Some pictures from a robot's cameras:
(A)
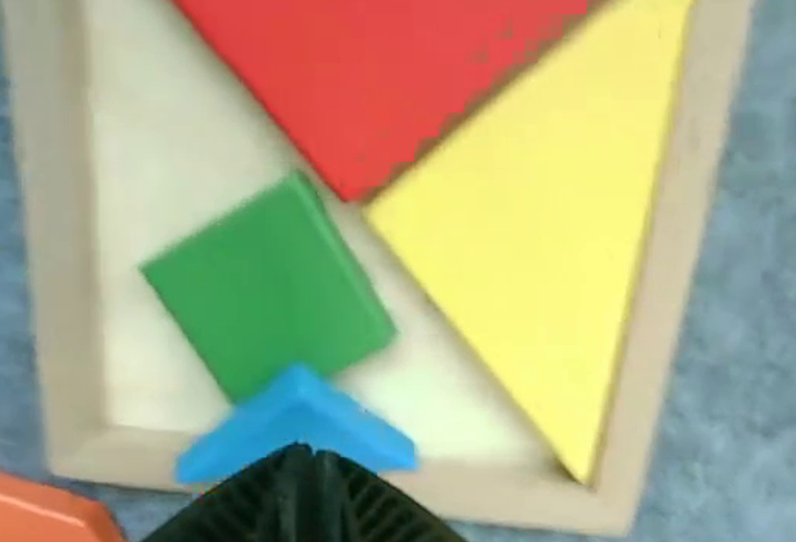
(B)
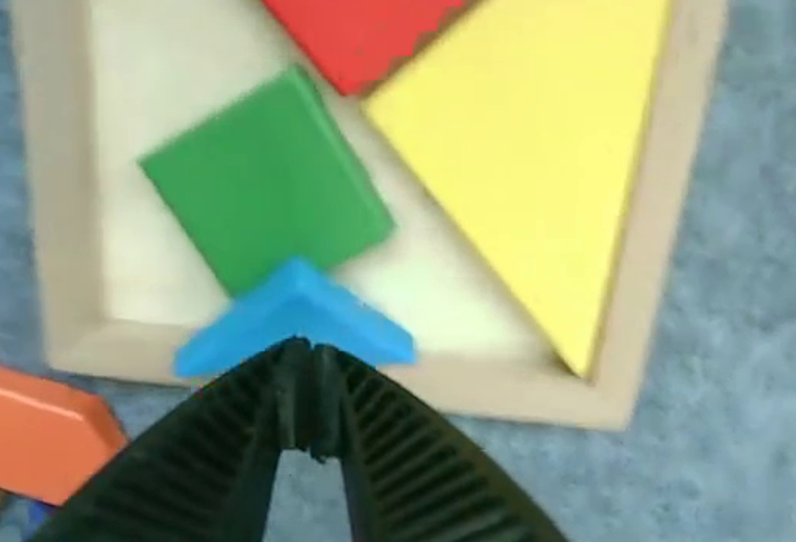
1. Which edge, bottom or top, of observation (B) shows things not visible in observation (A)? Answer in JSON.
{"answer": "bottom"}
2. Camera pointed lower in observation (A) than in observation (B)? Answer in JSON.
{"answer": "no"}
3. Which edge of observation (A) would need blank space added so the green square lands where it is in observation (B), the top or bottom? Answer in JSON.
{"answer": "bottom"}
